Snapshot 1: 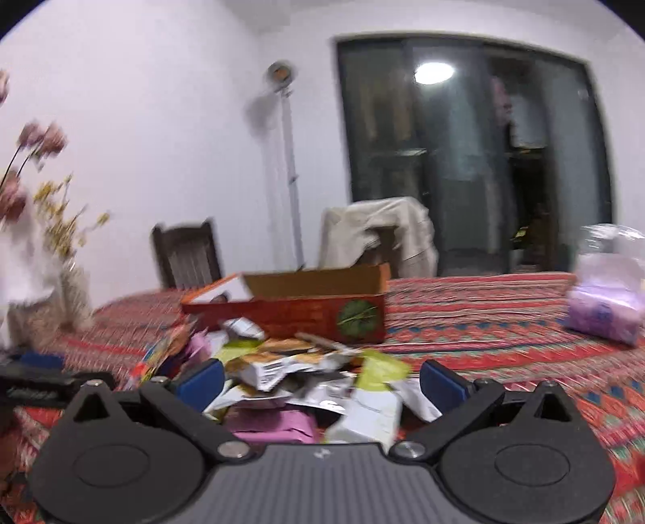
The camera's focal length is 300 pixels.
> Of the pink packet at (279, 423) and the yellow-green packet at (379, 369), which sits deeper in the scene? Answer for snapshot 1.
the yellow-green packet
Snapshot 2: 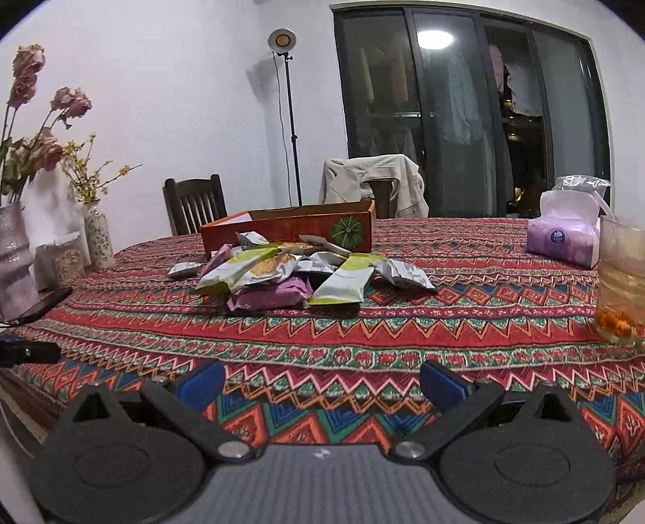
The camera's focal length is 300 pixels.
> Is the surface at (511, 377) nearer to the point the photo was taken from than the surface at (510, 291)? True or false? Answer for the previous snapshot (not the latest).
true
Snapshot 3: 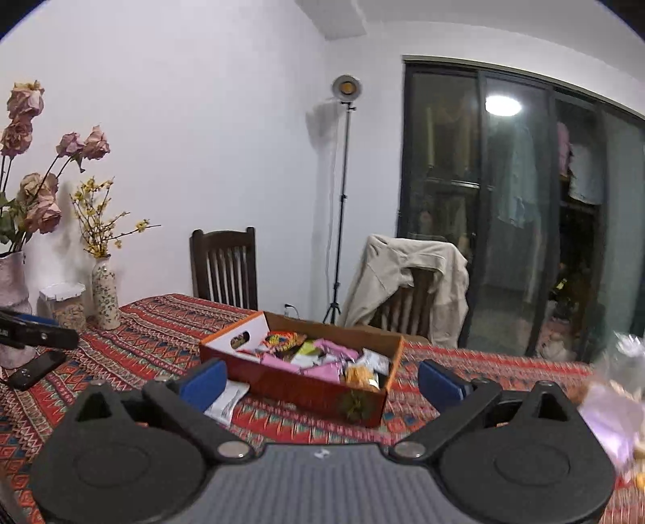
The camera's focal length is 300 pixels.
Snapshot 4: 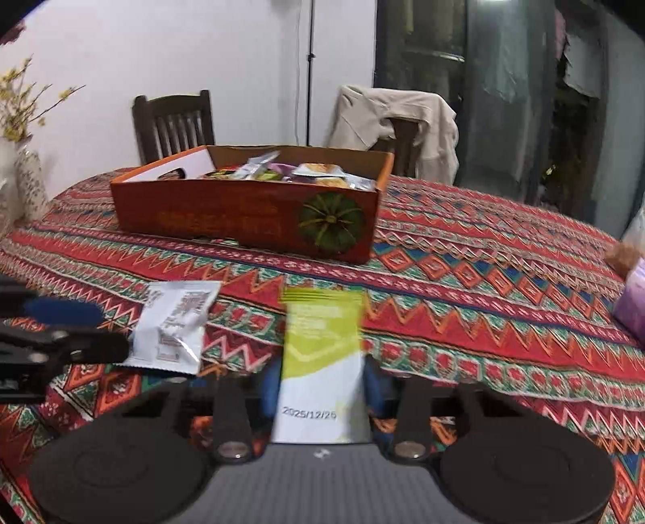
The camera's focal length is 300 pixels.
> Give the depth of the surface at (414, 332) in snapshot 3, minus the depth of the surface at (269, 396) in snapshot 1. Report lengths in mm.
1145mm
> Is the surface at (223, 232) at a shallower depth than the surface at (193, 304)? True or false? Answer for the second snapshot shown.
false
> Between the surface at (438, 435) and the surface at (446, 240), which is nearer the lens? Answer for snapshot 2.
the surface at (438, 435)
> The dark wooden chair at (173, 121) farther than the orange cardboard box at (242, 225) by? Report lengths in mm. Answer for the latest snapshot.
~580mm
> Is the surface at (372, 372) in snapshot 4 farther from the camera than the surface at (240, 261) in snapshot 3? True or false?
false
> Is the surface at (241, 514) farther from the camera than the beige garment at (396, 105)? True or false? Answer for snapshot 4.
false
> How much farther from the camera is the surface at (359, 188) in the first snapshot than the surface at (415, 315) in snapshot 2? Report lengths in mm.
1788mm
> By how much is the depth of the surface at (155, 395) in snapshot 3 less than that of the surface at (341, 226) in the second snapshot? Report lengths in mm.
417mm
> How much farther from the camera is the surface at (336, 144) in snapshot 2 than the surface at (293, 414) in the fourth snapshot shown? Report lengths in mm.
1852mm
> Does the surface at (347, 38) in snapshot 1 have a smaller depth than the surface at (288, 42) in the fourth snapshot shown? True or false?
false
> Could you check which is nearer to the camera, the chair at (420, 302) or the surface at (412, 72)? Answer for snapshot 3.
the chair at (420, 302)
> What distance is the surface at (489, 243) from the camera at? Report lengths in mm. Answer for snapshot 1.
~2293mm
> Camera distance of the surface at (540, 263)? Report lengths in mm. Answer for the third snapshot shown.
~1885mm
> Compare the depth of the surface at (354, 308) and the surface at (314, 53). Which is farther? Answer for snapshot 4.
the surface at (314, 53)
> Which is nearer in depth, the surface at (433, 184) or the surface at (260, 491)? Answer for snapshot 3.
the surface at (260, 491)
